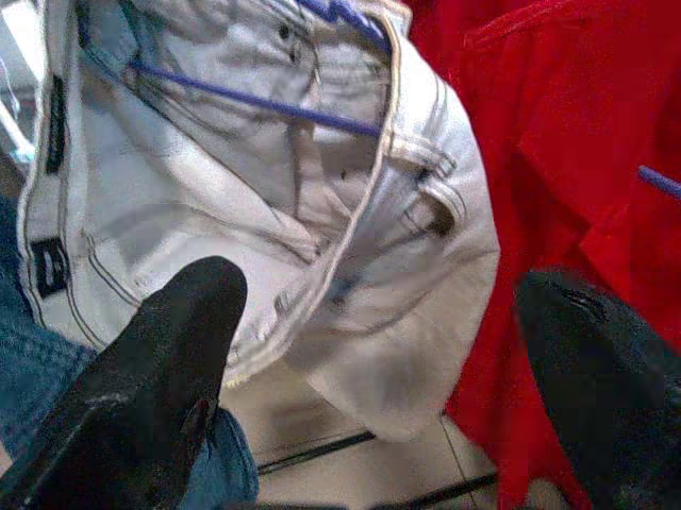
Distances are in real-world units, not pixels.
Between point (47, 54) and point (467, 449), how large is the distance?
0.87 m

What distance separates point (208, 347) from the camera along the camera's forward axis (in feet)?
0.26

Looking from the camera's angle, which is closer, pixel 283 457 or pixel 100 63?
pixel 100 63

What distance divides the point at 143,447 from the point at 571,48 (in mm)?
362

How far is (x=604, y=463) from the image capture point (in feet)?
0.23

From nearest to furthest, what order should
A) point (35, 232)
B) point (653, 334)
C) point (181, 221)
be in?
1. point (653, 334)
2. point (35, 232)
3. point (181, 221)

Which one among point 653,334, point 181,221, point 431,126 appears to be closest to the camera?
point 653,334

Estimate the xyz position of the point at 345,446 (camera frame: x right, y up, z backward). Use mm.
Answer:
(1, -380, -849)

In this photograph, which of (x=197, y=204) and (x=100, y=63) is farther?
(x=197, y=204)

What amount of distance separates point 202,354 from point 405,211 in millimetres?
184

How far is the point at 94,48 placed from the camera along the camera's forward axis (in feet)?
0.98

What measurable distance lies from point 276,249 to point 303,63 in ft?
0.63

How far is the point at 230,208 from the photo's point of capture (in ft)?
1.30

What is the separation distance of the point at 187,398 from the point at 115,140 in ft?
1.12

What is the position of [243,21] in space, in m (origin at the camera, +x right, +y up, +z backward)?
(-0.064, 0.147, -0.269)

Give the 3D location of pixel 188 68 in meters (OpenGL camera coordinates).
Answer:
(-0.111, 0.133, -0.306)

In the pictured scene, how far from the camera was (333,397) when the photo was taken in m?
0.51

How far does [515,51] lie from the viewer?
32.9cm

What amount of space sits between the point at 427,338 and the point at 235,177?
0.22 metres

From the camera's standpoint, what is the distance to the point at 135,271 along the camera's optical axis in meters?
0.37

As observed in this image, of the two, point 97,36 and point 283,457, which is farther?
point 283,457

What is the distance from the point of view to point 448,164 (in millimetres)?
224

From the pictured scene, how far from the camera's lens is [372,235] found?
0.25 metres
